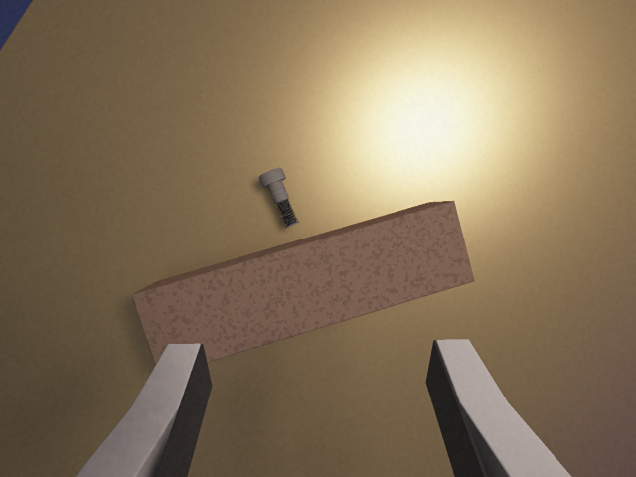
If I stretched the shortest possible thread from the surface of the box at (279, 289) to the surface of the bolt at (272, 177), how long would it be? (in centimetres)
roughly 1.0 centimetres
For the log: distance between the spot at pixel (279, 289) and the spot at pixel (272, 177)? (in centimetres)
roughly 6.7 centimetres
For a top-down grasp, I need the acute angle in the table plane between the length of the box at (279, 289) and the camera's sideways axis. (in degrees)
roughly 16°
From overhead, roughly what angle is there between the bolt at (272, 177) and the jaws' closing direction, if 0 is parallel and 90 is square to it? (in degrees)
roughly 68°
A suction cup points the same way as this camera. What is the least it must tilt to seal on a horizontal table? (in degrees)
roughly 6°
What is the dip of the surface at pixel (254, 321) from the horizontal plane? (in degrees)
roughly 0°
